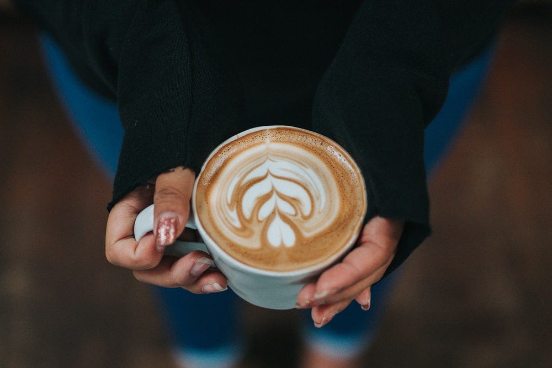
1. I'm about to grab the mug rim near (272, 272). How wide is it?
0.089m
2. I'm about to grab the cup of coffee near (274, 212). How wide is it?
0.091m
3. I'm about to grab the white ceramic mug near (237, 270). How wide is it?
0.092m
